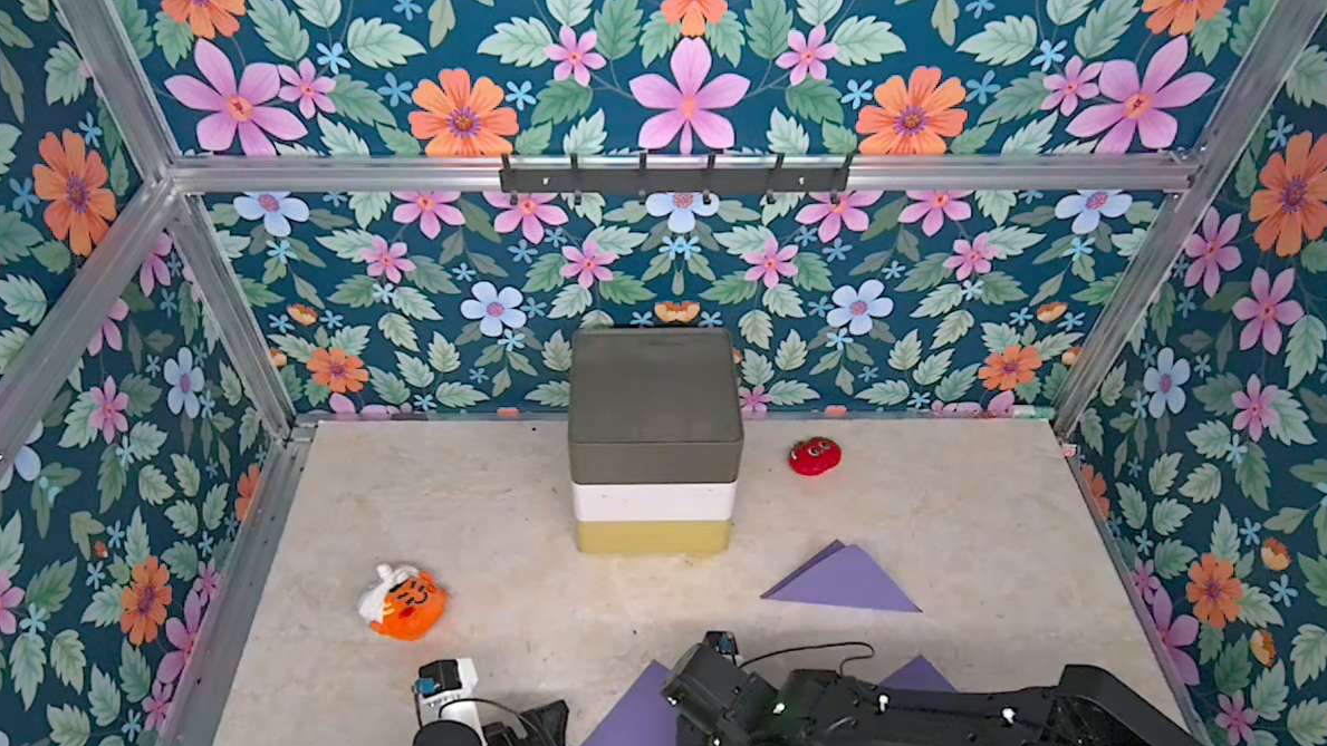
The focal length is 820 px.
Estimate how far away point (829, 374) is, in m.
1.208
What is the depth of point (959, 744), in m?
0.527
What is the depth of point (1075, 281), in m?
1.084
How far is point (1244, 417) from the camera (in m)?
0.911
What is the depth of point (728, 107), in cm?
90.5
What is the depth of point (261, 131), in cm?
92.4
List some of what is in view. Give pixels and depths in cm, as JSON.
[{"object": "small red toy", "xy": [813, 458], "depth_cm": 113.9}, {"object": "orange tiger plush toy", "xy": [403, 603], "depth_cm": 96.4}, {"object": "grey white yellow stacked box", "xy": [657, 414], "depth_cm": 118.9}]
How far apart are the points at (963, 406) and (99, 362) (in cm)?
114.9
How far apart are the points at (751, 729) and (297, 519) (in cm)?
72.8
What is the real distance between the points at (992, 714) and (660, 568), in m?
0.571
